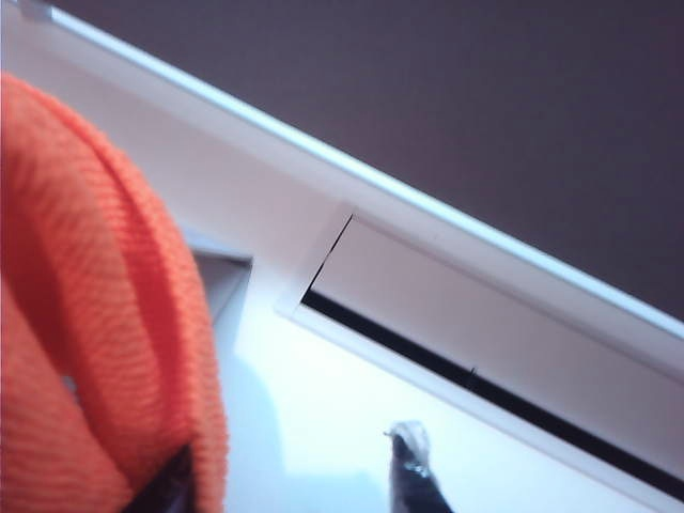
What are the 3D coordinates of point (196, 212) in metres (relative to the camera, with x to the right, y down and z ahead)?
(-0.104, -0.029, 0.333)

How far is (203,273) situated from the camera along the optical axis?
0.979 ft

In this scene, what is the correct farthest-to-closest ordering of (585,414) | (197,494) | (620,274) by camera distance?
(620,274), (585,414), (197,494)

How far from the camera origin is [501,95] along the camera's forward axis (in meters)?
0.302

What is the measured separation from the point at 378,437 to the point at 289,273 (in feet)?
0.387

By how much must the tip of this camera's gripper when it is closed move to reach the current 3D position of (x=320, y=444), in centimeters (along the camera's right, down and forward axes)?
(-0.6, 6.4, 16.6)

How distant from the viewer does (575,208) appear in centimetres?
33.7

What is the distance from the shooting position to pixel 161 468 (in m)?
0.084

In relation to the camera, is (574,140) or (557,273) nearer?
(574,140)

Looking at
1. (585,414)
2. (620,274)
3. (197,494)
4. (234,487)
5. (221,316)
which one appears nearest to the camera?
(197,494)

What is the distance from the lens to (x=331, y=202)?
37.4cm

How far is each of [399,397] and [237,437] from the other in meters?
0.096

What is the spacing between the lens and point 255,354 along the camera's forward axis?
0.282m

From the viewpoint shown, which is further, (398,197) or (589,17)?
(398,197)

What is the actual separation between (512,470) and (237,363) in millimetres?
170

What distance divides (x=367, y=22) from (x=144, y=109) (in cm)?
18.9

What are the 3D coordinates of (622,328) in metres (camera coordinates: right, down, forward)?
(0.211, 0.057, 0.375)

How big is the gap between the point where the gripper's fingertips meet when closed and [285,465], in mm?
171

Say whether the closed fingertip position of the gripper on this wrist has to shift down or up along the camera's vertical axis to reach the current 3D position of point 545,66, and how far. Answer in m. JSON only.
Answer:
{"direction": "up", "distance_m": 0.145}

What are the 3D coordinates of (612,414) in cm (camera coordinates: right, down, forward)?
(17.6, 10.6, 32.5)

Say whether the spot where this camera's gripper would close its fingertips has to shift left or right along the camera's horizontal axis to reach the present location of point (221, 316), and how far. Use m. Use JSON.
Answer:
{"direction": "left", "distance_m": 0.066}

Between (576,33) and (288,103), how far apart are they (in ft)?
0.650

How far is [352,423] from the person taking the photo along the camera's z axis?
0.273 metres

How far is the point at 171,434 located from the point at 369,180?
0.324 m

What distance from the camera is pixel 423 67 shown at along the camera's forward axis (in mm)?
309

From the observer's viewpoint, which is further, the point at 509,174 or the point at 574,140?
the point at 509,174

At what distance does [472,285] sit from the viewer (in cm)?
36.0
